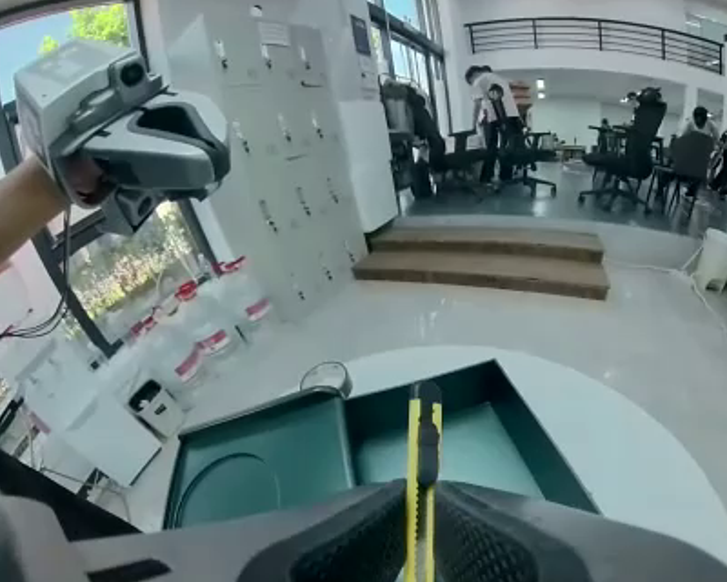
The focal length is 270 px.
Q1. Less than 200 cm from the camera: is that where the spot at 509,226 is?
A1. no

